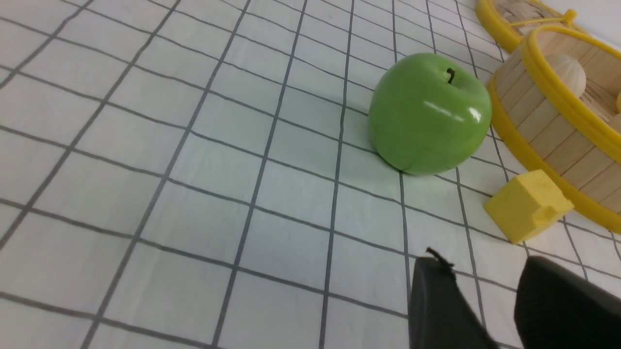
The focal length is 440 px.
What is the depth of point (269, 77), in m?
0.329
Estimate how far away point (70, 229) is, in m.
0.202
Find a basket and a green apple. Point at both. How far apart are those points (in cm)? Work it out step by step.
Basket: at (557, 127), depth ~ 35.5 cm
Green apple: at (430, 110), depth ~ 27.0 cm
Difference in the image plane ~ 12.5 cm
Depth difference = 35.5 - 27.0 = 8.5 cm
Total distance = sqrt(difference in the image plane**2 + depth difference**2) = sqrt(12.5**2 + 8.5**2) = 15.1 cm
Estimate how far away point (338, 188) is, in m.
0.282
